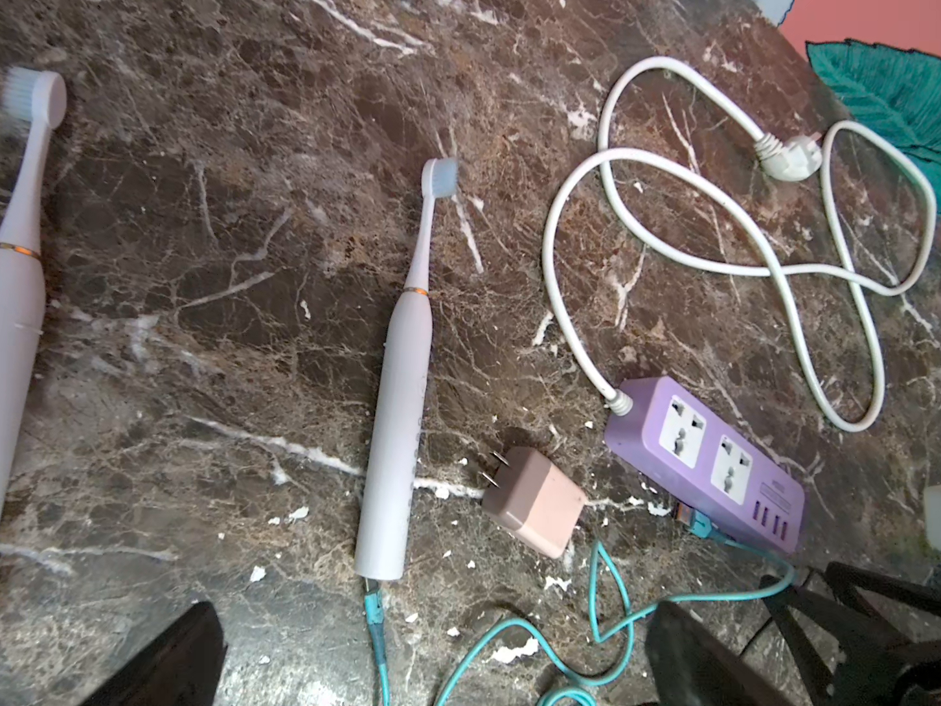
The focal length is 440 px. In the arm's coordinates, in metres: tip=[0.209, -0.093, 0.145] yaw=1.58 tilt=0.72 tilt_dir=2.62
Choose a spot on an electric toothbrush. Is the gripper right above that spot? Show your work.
Electric toothbrush: at (405, 365)
Where the gripper would land: (322, 520)
Error right in the image: about 0.036 m
Error up in the image: about 0.073 m
Image right, in the arm's axes = (cos(yaw), sin(yaw)) = (cos(1.58), sin(1.58)) = (-0.009, 1.000)
Image up, in the arm's axes = (-sin(yaw), cos(yaw)) = (-1.000, -0.009)
Move = error right * image right + error up * image up = 0.036 * (-0.009, 1.000) + 0.073 * (-1.000, -0.009) = (-0.073, 0.035) m
New position = tip + move = (0.209, -0.093) + (-0.073, 0.035) = (0.136, -0.058) m
Length of the move = sqrt((-0.073)^2 + 0.035^2) = 0.081 m
Lined up (within 0.02 m)? 0.081 >= 0.02, so no
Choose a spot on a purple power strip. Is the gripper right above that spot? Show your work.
Purple power strip: at (669, 438)
Where the gripper would land: (322, 520)
Error right in the image: about 0.205 m
Error up in the image: about 0.037 m
Image right, in the arm's axes = (cos(yaw), sin(yaw)) = (cos(1.58), sin(1.58)) = (-0.009, 1.000)
Image up, in the arm's axes = (-sin(yaw), cos(yaw)) = (-1.000, -0.009)
Move = error right * image right + error up * image up = 0.205 * (-0.009, 1.000) + 0.037 * (-1.000, -0.009) = (-0.039, 0.205) m
New position = tip + move = (0.209, -0.093) + (-0.039, 0.205) = (0.170, 0.112) m
Length of the move = sqrt((-0.039)^2 + 0.205^2) = 0.209 m
Lined up (within 0.02 m)? 0.209 >= 0.02, so no
